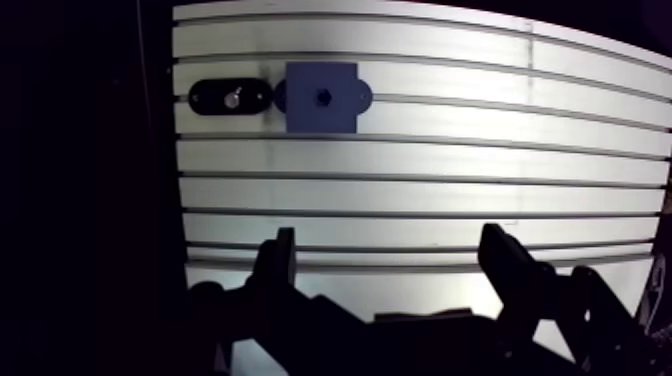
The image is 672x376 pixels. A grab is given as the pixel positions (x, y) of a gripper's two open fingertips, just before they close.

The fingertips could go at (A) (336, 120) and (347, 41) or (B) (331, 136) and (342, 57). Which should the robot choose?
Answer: B

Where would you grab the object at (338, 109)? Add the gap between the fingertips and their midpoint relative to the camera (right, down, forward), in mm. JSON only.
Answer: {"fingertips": [[283, 97], [364, 97]], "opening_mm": 90, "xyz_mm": [2, -106, 418]}

